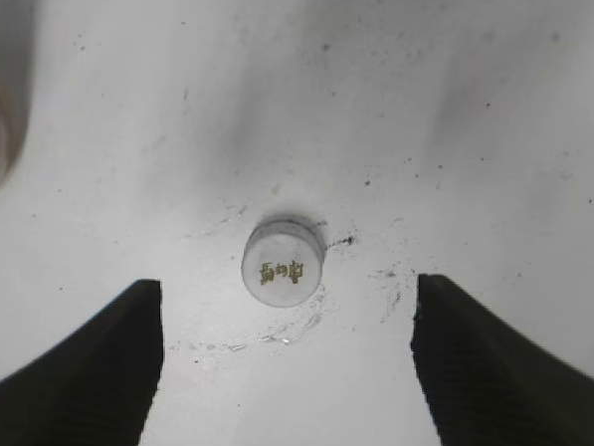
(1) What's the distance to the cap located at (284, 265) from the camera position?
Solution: 16.9 centimeters
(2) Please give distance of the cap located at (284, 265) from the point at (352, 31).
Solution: 8.0 centimeters
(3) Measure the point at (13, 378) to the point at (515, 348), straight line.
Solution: 8.2 centimeters
